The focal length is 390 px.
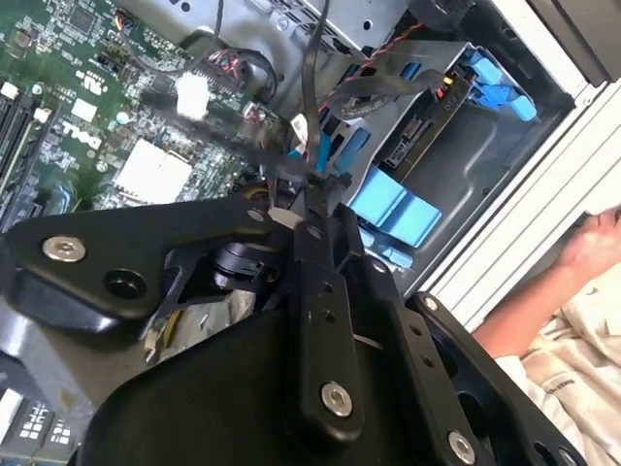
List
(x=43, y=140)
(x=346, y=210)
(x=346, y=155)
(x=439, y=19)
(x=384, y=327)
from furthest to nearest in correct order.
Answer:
(x=43, y=140) → (x=346, y=155) → (x=439, y=19) → (x=346, y=210) → (x=384, y=327)

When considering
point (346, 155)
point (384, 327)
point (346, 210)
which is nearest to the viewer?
point (384, 327)

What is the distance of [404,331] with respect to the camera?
0.089 m

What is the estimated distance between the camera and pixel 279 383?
0.070 metres

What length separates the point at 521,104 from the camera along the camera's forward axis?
0.194m

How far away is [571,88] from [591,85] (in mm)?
12

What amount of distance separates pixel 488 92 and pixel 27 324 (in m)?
0.234

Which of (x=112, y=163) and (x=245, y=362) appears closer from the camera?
(x=245, y=362)

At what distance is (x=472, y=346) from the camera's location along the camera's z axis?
0.103 metres

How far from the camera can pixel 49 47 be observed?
24.9 centimetres

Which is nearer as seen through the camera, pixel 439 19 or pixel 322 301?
pixel 322 301

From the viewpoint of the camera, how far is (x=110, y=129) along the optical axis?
0.916 feet

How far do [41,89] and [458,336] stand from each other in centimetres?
29.2

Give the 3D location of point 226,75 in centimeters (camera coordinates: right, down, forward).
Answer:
(-6.0, -11.4, 27.7)

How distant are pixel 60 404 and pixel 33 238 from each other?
2.9 cm

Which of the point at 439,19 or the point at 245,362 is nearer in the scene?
the point at 245,362

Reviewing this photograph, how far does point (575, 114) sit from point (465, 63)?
6.6 centimetres

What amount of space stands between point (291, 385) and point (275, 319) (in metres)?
0.020

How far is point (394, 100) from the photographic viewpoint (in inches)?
8.34

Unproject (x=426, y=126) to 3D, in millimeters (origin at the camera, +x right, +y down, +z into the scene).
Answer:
(61, -55, 199)

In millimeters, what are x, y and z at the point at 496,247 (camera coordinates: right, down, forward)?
(224, 18, 460)

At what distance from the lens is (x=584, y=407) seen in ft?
2.112

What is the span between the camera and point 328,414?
0.061m
